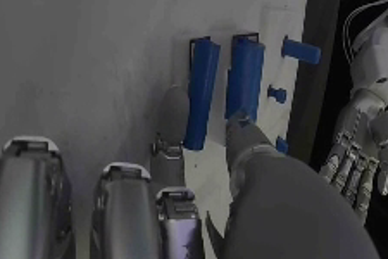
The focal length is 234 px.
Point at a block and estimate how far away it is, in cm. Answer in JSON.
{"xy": [243, 83], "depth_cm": 15.9}
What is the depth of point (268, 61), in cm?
23.9
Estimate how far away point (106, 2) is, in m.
0.09
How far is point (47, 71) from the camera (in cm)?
8.1
